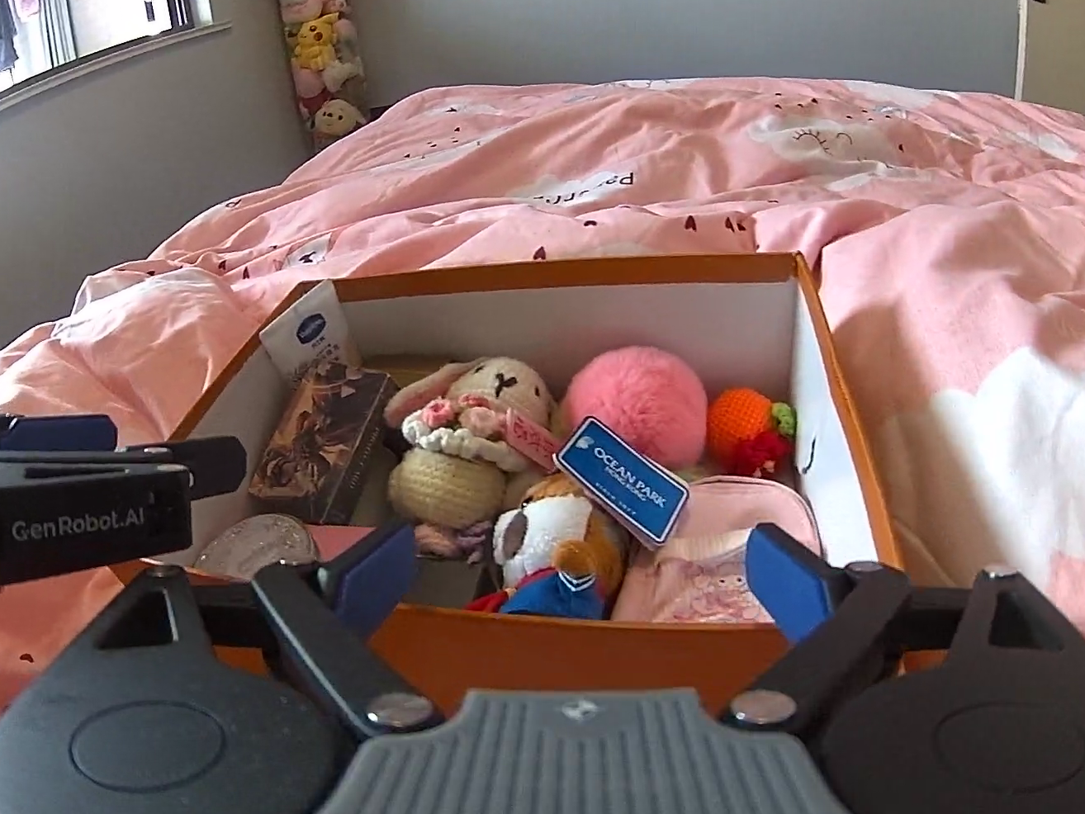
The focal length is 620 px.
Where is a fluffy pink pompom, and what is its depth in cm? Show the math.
Position in the image: (641, 391)
Endpoints: (579, 372), (705, 426)
Apparent span = sqrt((705 - 579)^2 + (426 - 372)^2) = 137 px
True span ≈ 7.2 cm
Depth = focal length * true span / apparent span = 620 * 7.2 / 137 = 32.6 cm
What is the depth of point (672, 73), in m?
1.87
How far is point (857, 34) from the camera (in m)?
1.64
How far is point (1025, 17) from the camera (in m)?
1.34
